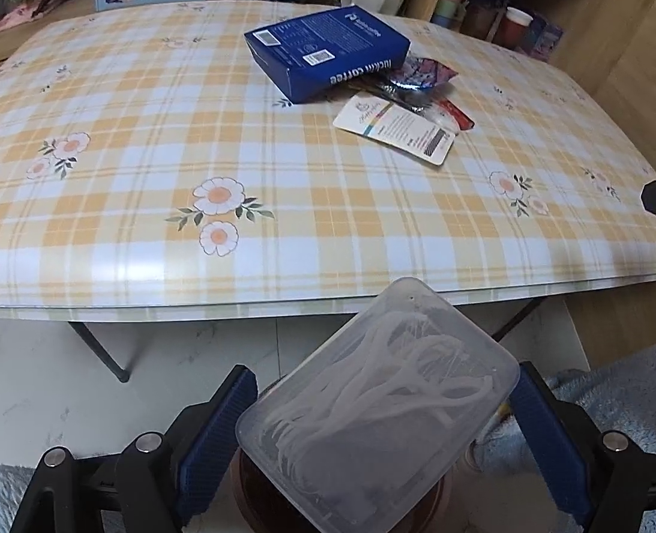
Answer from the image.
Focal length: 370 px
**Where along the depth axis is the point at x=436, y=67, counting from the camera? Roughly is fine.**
The camera is 402 millimetres from the point at x=436, y=67.

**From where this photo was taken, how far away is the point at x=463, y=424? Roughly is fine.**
I'd estimate 104 millimetres.

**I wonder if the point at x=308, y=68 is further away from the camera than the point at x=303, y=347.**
Nope

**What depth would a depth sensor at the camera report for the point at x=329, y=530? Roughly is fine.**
It's about 87 millimetres away.

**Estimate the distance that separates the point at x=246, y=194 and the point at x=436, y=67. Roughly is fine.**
Around 307 millimetres, point to point.

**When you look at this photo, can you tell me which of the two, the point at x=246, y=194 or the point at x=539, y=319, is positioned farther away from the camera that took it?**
The point at x=539, y=319, it's more distant.

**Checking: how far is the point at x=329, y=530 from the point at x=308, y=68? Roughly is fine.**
353 millimetres or so.

